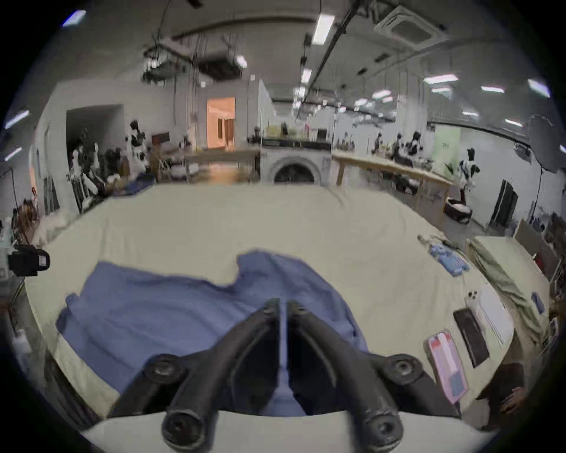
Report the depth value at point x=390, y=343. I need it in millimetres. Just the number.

205

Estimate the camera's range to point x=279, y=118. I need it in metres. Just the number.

6.718

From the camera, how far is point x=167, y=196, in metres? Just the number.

0.766

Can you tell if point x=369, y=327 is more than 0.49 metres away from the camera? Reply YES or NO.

NO

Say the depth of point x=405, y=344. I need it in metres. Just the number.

0.195

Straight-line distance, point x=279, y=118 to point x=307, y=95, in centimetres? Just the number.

175.5

